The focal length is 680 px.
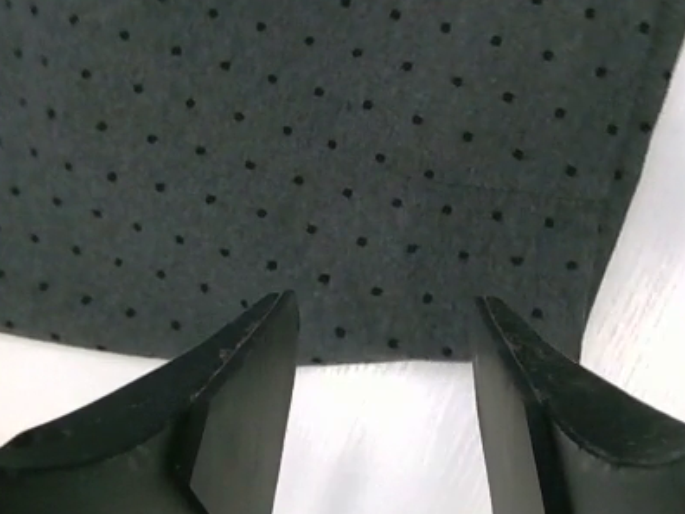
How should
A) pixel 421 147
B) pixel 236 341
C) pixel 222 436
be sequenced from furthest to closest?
1. pixel 421 147
2. pixel 236 341
3. pixel 222 436

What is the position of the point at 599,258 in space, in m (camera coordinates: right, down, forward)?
(0.103, 0.001, 0.264)

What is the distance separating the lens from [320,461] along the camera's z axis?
30.1 centimetres

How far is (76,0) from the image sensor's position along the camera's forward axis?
302 millimetres

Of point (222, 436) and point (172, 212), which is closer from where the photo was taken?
point (222, 436)

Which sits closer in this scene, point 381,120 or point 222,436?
point 222,436

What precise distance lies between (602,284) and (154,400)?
0.220 meters

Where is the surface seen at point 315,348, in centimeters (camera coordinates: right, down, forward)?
(-1.1, 3.9, 29.4)

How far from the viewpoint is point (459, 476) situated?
289 mm

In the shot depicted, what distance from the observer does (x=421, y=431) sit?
0.952 feet

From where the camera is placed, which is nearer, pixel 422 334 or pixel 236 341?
pixel 236 341

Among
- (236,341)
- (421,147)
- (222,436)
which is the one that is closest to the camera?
(222,436)

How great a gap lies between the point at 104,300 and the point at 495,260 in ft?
0.571

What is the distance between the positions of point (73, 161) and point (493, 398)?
25.6cm

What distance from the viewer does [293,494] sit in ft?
1.003

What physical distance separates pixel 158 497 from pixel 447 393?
0.225 meters

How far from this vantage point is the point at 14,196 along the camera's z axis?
31.9cm

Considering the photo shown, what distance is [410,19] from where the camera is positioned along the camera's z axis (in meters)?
0.270

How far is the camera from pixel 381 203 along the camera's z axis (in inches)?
11.03

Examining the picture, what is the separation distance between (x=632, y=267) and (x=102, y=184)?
0.230 m

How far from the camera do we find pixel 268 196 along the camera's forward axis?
0.290m

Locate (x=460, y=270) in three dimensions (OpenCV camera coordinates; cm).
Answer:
(4.9, 0.6, 27.4)

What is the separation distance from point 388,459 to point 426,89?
0.158 metres
